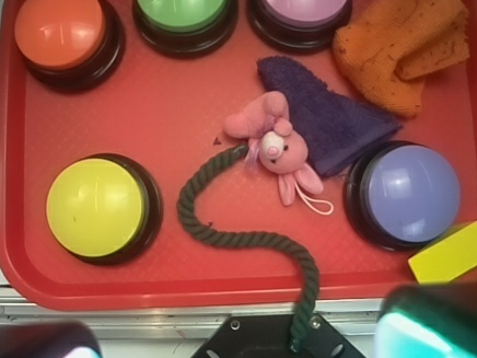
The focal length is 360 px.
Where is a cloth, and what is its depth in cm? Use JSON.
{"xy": [402, 37], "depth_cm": 25.3}
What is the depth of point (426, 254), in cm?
26.9
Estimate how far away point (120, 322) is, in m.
0.284
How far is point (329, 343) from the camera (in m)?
0.273
